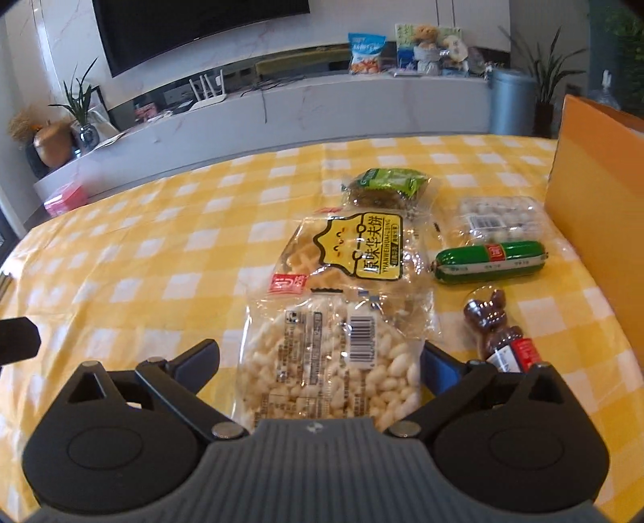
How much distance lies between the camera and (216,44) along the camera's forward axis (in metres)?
1.211

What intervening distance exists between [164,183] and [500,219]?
1.294ft

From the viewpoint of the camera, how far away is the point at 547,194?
0.206 metres

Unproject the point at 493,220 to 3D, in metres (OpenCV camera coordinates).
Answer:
(0.127, -0.038, 0.190)

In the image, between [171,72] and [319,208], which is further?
[171,72]

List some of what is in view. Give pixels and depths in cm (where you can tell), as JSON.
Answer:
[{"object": "puffed-rice pack", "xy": [330, 362], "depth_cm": 11.5}, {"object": "orange box", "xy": [595, 225]}]

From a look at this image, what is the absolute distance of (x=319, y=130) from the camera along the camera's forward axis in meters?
1.364

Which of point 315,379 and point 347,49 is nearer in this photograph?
point 315,379

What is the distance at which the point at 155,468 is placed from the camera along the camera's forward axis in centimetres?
4.1

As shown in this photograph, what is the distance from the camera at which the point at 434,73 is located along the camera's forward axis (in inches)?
46.91

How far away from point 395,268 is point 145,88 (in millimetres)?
1949

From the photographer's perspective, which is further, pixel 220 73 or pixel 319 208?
pixel 220 73

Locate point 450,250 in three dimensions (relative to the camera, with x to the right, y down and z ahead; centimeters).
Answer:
(8.1, -1.4, 17.1)

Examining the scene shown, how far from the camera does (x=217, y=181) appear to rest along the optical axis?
1.095 feet

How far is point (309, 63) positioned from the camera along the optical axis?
132.6 cm

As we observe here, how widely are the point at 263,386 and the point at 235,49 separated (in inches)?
68.05

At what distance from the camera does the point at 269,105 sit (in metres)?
1.267
